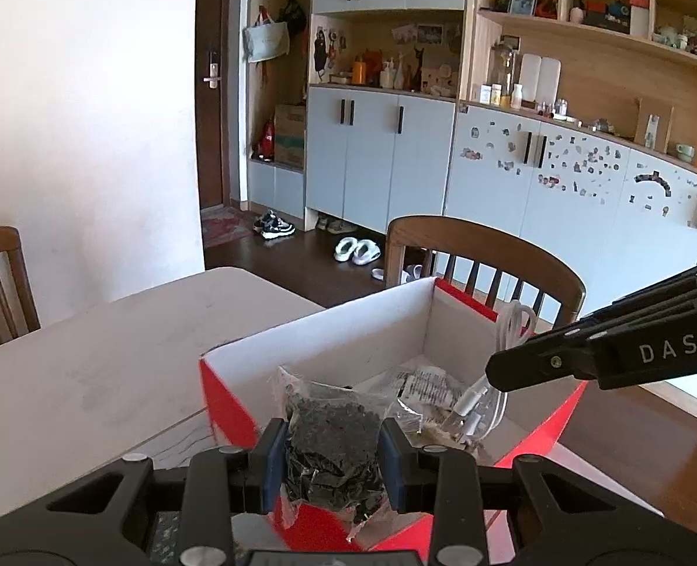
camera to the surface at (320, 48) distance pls 2.317 m
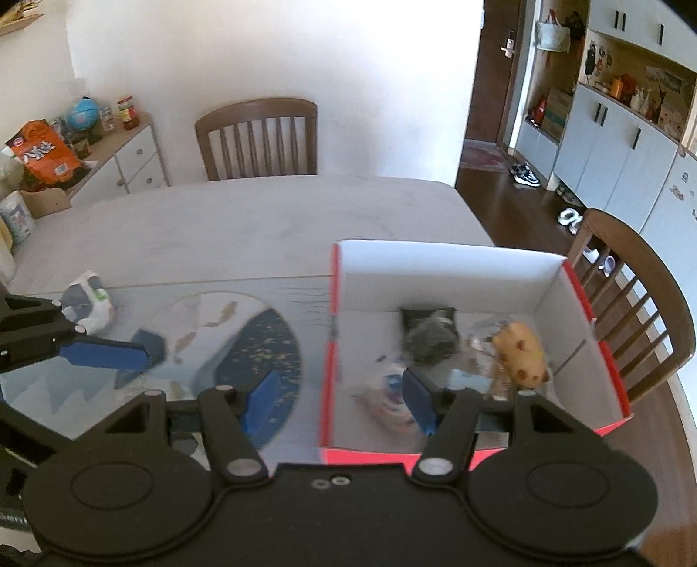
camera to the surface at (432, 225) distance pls 0.519 m
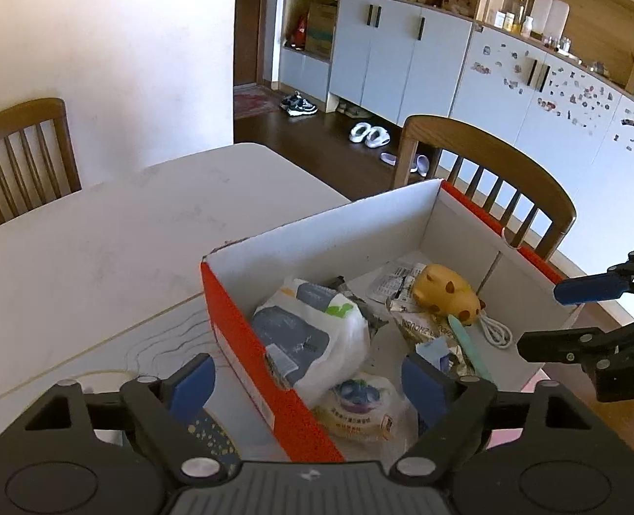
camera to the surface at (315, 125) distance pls 2.405 m
